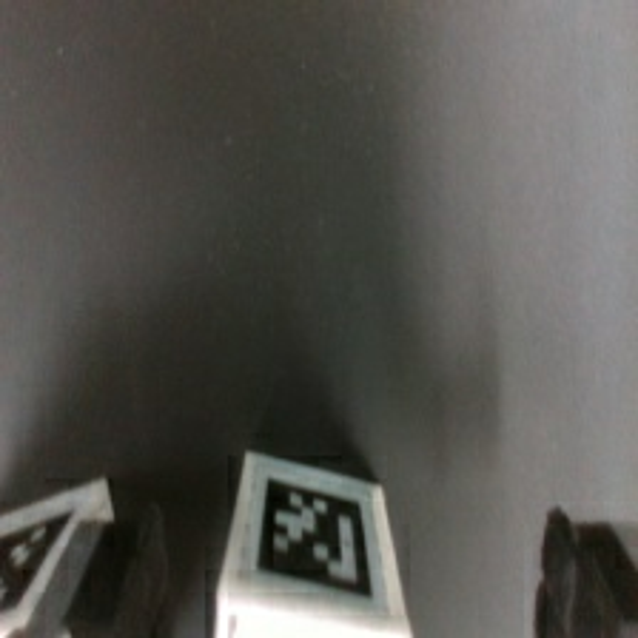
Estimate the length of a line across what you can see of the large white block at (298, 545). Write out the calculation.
Real size ~ 3.1 cm
Endpoints: (229, 545), (391, 545)
Apparent size = 391 - 229 = 162 px
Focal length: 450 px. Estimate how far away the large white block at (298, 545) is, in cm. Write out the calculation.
Distance from the camera = focal length * real size / apparent size = 450 * 3.1 / 162 = 8.6 cm
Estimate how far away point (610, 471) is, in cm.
10.3
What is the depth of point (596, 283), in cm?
9.7
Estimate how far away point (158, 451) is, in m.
0.098
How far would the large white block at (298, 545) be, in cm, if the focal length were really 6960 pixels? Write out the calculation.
Distance from the camera = focal length * real size / apparent size = 6960 * 3.1 / 162 = 133.2 cm
